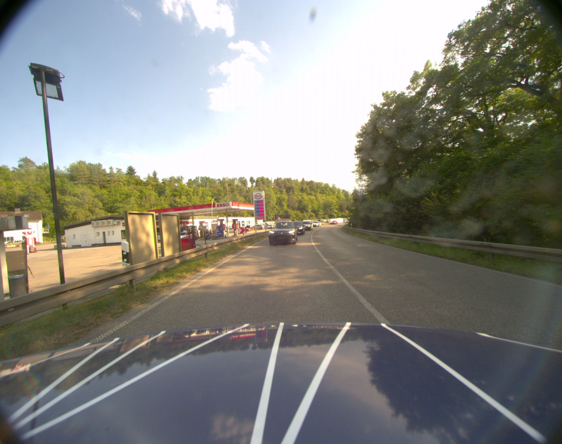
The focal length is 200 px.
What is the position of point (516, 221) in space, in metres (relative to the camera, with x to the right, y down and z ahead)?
(9.06, -0.12, 7.64)

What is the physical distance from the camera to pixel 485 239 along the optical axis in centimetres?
885

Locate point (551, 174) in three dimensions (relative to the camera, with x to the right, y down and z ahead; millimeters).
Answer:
(8994, -1652, 6591)

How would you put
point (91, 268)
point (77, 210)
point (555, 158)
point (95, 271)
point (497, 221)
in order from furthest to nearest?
1. point (77, 210)
2. point (91, 268)
3. point (95, 271)
4. point (497, 221)
5. point (555, 158)

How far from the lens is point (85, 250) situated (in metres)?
27.1

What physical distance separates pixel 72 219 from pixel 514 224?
9241 cm

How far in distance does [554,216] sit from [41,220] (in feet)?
290

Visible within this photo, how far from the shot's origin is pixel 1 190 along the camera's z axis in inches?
2431

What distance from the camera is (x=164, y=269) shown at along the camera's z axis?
18.2ft

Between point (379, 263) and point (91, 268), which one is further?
point (91, 268)

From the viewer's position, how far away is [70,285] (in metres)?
8.15

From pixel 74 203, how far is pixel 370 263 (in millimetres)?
86580

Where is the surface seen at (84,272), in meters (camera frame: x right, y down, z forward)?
(-10.85, 2.65, 10.83)

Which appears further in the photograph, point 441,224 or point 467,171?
point 467,171

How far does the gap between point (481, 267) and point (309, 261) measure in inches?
221

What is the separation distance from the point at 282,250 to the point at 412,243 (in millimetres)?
6840

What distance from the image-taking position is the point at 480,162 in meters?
14.1

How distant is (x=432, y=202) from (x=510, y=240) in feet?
20.5

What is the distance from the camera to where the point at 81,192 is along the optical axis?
63.0 meters

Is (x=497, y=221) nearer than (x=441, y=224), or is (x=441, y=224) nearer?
(x=497, y=221)

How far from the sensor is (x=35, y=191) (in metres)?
64.5

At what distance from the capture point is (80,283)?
8327 mm

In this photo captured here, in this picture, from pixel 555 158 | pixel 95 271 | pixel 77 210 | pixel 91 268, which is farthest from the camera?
pixel 77 210
